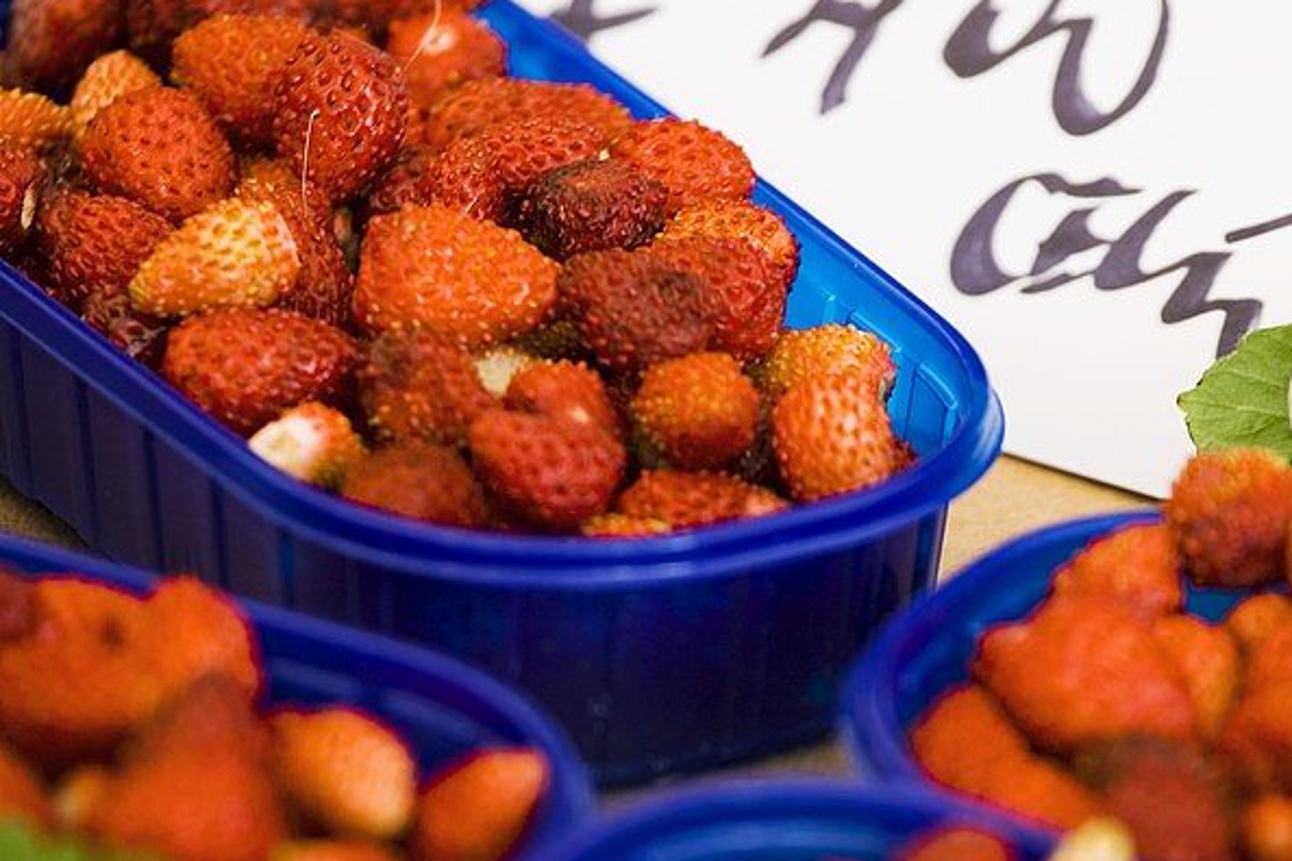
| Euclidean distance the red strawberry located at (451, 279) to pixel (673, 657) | 6.3 cm |
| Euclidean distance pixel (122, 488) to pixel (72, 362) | 1.9 cm |
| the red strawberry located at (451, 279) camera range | 55.2 cm |
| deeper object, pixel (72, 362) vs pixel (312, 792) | pixel (72, 362) |
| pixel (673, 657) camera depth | 52.9 cm |
